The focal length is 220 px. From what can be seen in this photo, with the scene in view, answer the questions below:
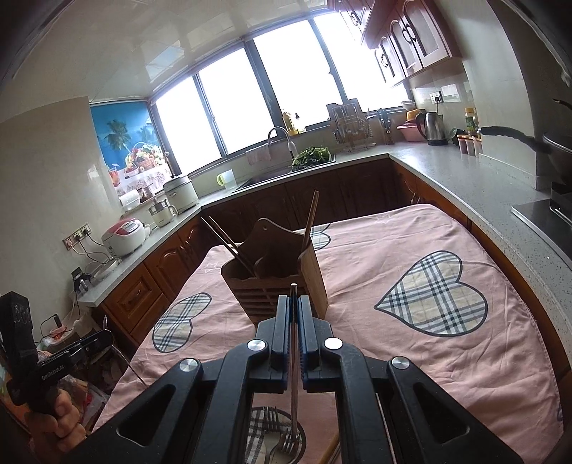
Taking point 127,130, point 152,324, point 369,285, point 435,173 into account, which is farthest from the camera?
point 127,130

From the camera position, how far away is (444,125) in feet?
3.325

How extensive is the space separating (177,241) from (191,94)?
1.755 metres

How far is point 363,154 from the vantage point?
4.423ft

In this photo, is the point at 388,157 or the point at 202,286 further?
the point at 388,157

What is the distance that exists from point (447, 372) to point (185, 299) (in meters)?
0.626

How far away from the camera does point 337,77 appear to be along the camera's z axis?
1574 millimetres

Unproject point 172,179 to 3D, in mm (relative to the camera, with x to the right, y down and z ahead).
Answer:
(-1025, -568, 1659)

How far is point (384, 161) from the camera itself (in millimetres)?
1220

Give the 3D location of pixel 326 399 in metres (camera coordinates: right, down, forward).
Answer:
(0.048, 0.204, 0.236)

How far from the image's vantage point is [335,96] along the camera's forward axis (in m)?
1.680

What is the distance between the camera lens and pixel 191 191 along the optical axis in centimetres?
176.4

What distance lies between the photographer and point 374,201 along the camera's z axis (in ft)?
4.516

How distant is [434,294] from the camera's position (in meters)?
0.311

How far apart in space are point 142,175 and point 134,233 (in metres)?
1.051

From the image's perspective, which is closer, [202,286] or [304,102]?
[202,286]

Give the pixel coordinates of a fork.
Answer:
(286, 447)

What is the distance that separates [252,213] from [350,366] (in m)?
1.590
